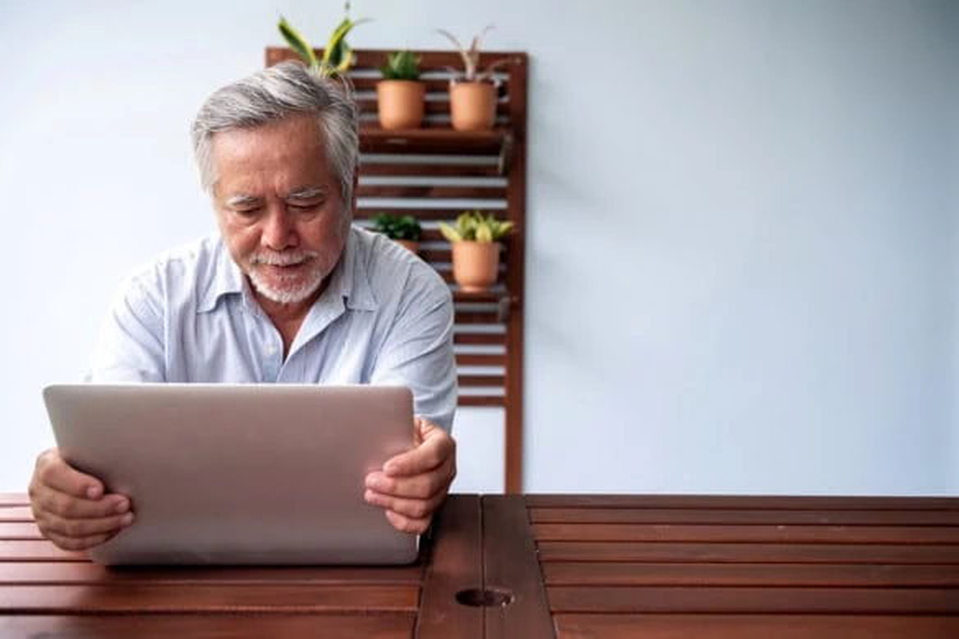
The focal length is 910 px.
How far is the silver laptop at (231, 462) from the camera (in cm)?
93.9
